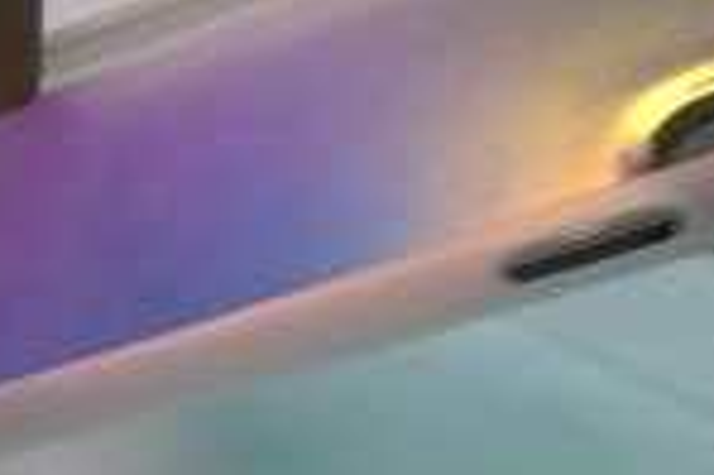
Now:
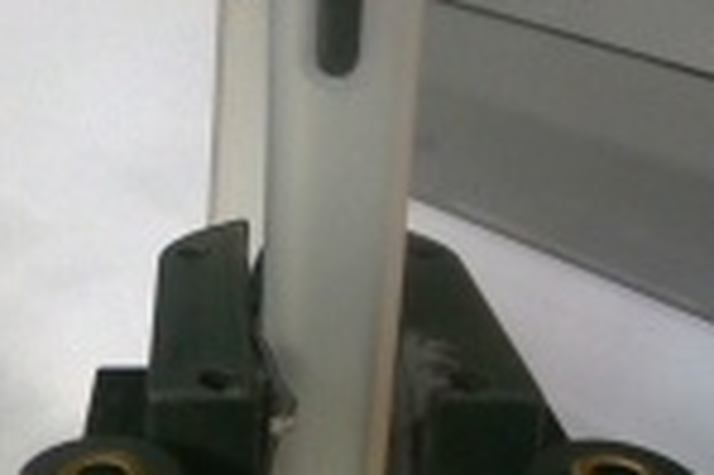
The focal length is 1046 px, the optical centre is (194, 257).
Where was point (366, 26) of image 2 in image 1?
moved
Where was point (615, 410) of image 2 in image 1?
out of view
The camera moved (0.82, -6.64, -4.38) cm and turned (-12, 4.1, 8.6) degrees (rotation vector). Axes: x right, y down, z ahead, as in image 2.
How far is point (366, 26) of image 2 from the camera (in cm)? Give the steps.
In image 1: it moved, so can't triangulate
Depth by eye ≈ 7.0 cm
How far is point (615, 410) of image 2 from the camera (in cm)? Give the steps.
In image 1: out of view, so can't triangulate
Depth by eye ≈ 26.0 cm
